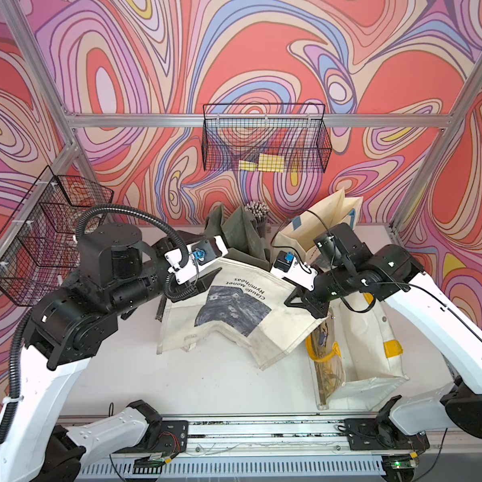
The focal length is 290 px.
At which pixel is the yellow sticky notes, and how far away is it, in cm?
(268, 162), 93.7 cm
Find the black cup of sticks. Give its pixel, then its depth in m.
(258, 210), 1.019 m
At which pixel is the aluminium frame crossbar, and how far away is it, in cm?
(207, 121), 89.7 cm
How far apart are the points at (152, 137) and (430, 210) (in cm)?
99.9
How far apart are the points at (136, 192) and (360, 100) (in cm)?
83.7
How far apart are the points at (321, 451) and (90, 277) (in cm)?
71.3
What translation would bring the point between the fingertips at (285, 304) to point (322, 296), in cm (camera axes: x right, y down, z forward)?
5.7, -3.2, -9.7
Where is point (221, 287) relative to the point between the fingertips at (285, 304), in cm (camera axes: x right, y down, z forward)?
-14.7, -3.8, 0.1
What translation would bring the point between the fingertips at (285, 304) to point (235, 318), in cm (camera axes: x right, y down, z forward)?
-11.6, 5.5, 10.4
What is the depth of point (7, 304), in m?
0.705
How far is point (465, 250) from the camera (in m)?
0.883
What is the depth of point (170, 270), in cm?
41.4
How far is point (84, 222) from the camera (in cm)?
33.8
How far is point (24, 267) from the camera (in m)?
0.713
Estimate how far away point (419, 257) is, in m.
1.127
